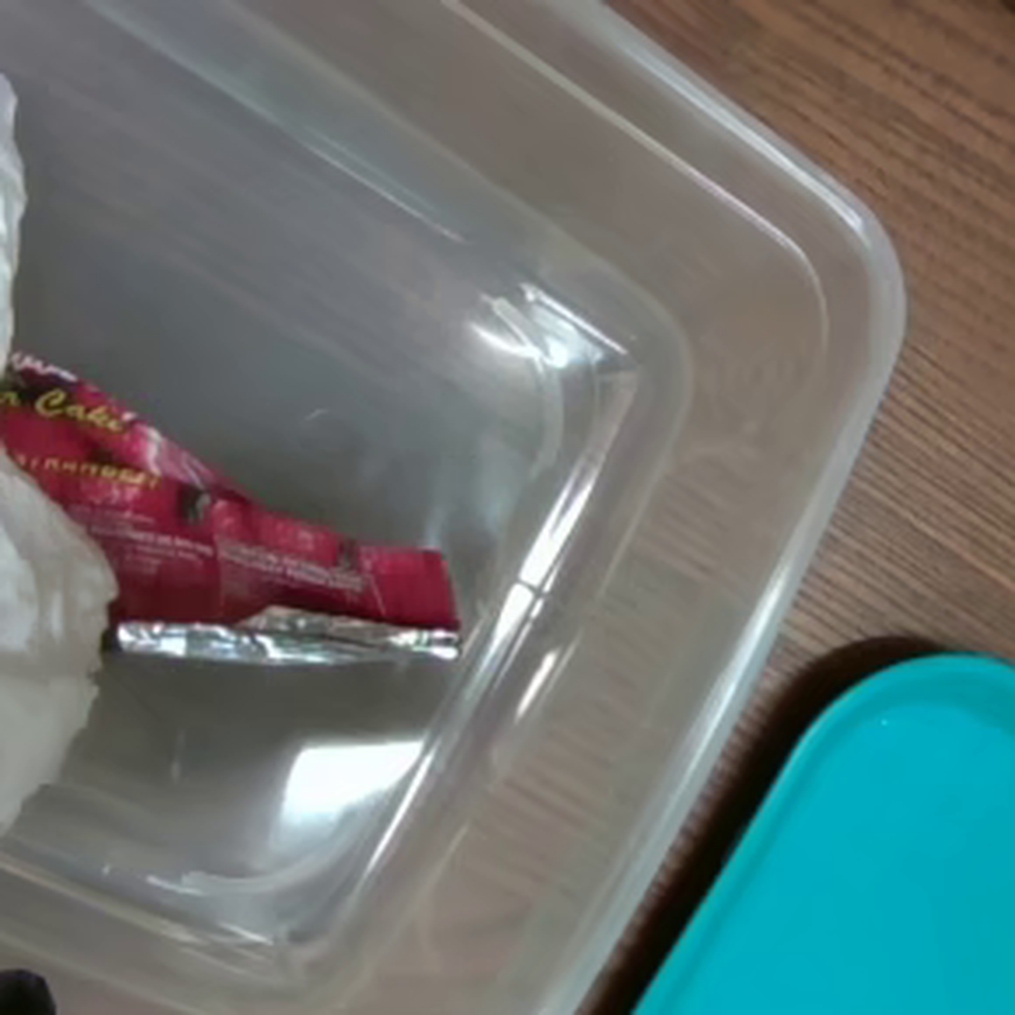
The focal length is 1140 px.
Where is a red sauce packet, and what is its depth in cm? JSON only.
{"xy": [246, 582], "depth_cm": 21.7}
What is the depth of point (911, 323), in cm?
28.8
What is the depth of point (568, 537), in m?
0.269
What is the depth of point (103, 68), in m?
0.232
